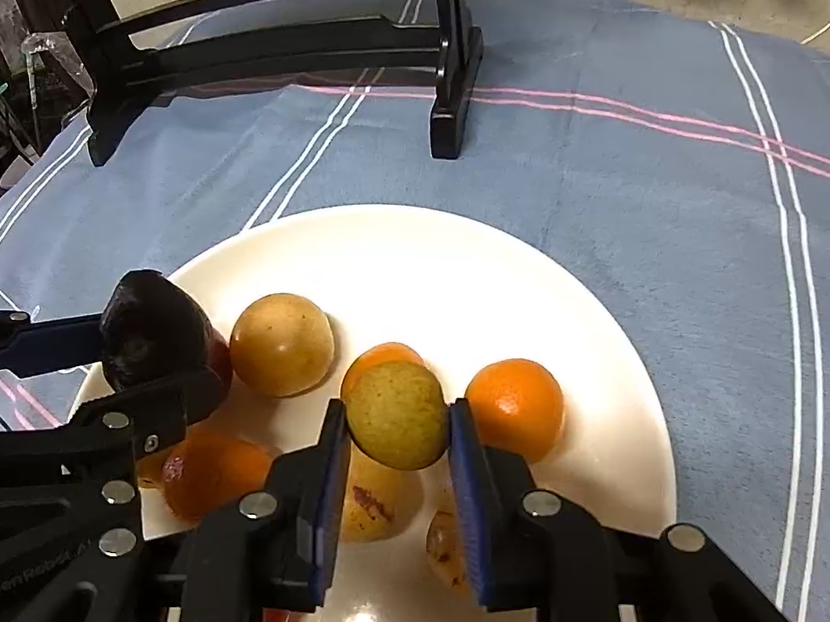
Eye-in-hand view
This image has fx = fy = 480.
Input: If the robot kept only the right half of the image, would the small yellow-green oval fruit at (283,336) still be visible?
Output: no
Input: For someone behind the camera facing the same way, is the small yellow-green oval fruit at (283,336) on their left-hand side?
Output: yes
